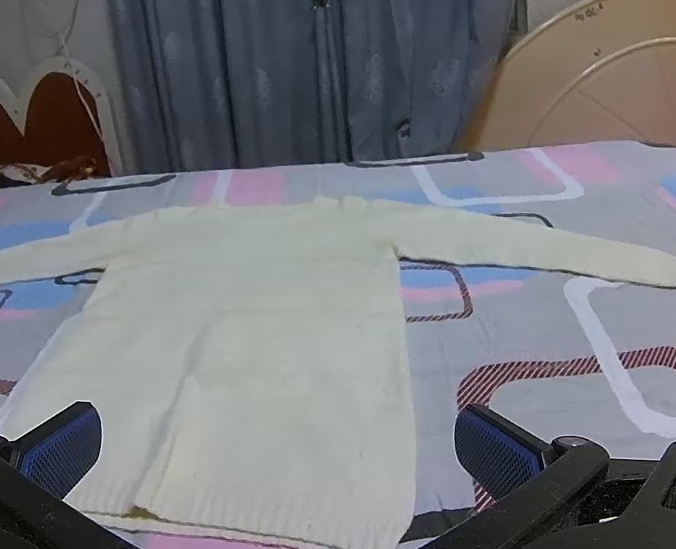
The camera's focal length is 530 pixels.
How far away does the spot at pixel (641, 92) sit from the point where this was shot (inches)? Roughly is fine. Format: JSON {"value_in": 63}
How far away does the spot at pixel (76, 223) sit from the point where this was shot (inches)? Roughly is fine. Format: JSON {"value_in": 31}
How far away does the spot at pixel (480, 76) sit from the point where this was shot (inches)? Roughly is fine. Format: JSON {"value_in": 60}
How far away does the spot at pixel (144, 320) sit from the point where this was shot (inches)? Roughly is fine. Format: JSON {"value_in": 21}
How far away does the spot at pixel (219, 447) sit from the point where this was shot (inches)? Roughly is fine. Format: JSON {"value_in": 15}
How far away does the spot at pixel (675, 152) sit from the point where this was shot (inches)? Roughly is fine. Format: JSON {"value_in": 33}
